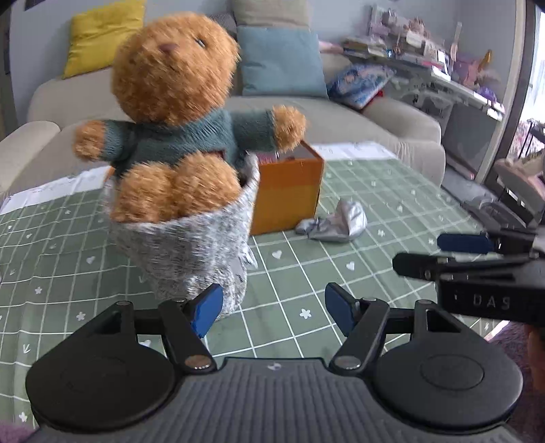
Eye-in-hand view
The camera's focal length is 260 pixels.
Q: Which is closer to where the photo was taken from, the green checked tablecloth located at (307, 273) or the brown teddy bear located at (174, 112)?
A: The brown teddy bear is in front.
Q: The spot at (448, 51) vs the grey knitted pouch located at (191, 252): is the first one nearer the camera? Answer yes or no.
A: No.
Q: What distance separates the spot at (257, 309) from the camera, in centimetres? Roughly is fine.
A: Looks like 28 centimetres.
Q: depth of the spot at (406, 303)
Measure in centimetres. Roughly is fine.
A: Approximately 30 centimetres.
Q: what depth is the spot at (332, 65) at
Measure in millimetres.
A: It's 1207 millimetres away.
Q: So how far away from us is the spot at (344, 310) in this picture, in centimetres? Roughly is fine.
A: It's 10 centimetres away.
